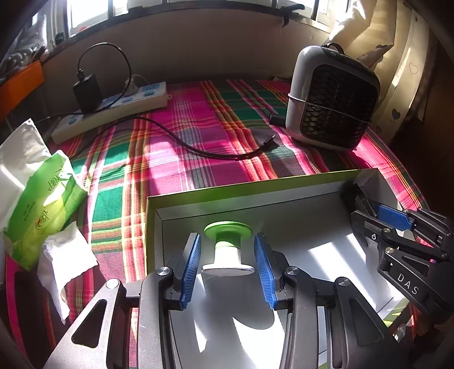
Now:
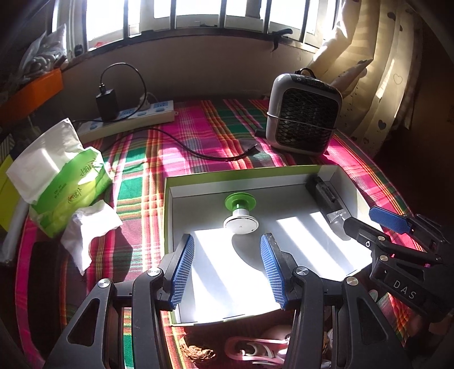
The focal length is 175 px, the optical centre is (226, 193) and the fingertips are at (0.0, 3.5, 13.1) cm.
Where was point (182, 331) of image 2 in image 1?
out of view
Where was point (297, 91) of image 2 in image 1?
[331, 69]
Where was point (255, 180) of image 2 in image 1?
[280, 193]
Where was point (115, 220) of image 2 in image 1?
[90, 258]
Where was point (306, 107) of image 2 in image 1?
[340, 91]
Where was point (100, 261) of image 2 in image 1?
[80, 306]
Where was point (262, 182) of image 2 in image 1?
[289, 194]
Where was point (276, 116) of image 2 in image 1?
[302, 100]
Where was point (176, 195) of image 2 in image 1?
[166, 218]
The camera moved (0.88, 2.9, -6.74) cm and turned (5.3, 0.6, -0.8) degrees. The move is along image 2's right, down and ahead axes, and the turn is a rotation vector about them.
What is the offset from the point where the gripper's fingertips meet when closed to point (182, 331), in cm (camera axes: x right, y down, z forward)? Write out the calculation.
Same point in image 1: out of view, so can't triangulate
Depth by eye ≈ 11.3 cm
Right of the camera ≈ -3.8 cm
Down from the camera ≈ 12.0 cm
From the fingertips = (right, down, depth) - fingertips = (-3.8, 12.0, 11.3) - (0.0, 3.5, 13.1) = (-3.8, 8.5, -1.8) cm
Would closing now pinch that exact spot? no
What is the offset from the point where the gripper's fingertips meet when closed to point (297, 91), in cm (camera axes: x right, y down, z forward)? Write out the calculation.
Same point in image 1: (331, 69)
Lens distortion: too large to triangulate
Depth by eye ≈ 20.2 cm
Right of the camera ≈ 10.0 cm
Down from the camera ≈ -14.4 cm
From the fingertips = (right, down, depth) - fingertips = (10.0, -14.4, 20.2) - (0.0, 3.5, 13.1) = (10.0, -17.9, 7.1) cm
Would closing now pinch that exact spot? no
